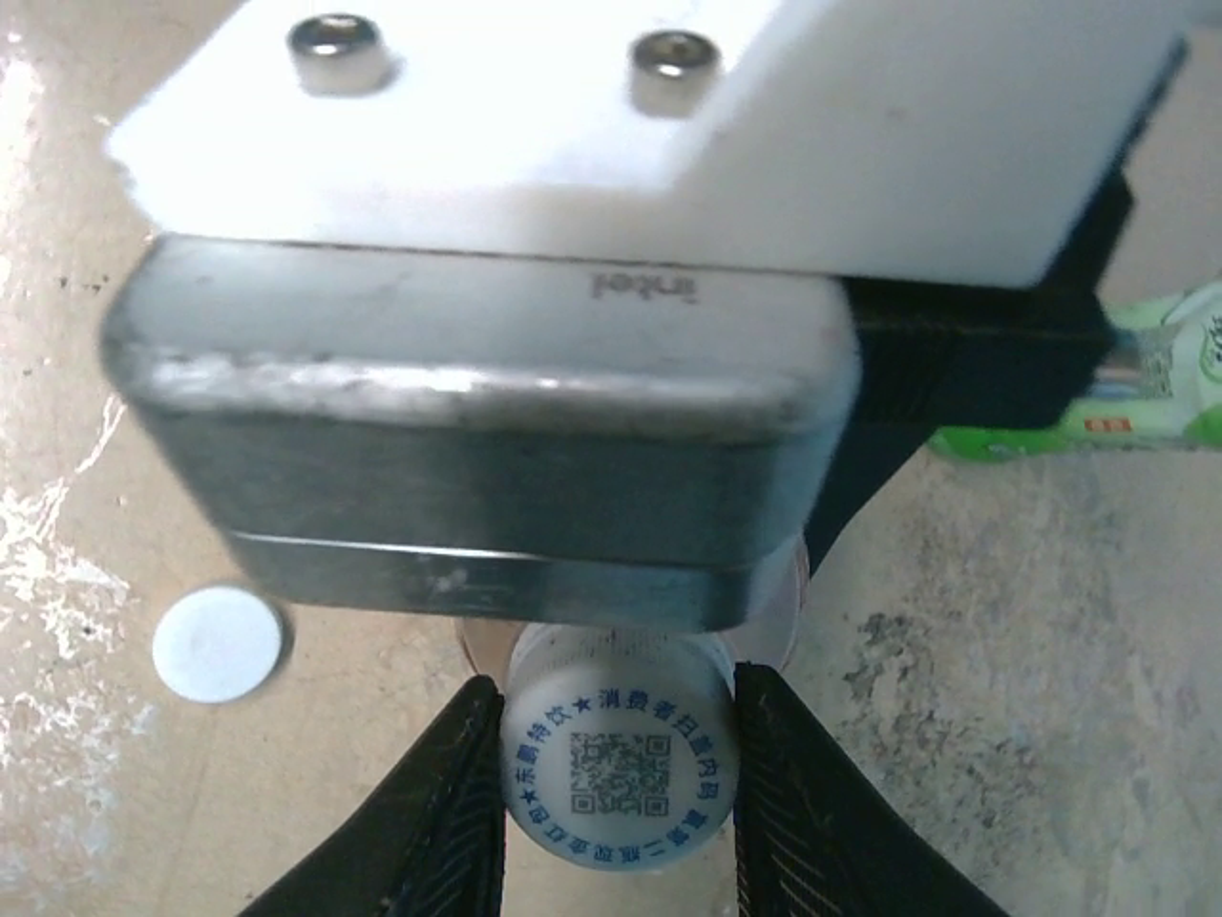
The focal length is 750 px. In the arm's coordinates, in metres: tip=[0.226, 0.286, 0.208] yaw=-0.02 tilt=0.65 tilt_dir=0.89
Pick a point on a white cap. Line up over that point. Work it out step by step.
White cap: pixel (617, 725)
Where the gripper would land: (622, 709)
Gap right in the image ≈ -0.005 m
Gap up in the image ≈ 0.003 m
Image right, in the arm's axes = (cos(yaw), sin(yaw)) = (cos(-0.02), sin(-0.02)) = (1.000, -0.020)
Image up, in the arm's axes = (-sin(yaw), cos(yaw)) = (0.020, 1.000)
Move = gap right × image right + gap up × image up = -0.005 × (1.000, -0.020) + 0.003 × (0.020, 1.000) = (-0.005, 0.003) m
Target = tip + move = (0.226, 0.286) + (-0.005, 0.003) = (0.221, 0.289) m
Distance to move = √((-0.005)² + 0.003²) = 0.006 m
Lined up to begin with (within 0.02 m)? 0.006 < 0.02, so yes
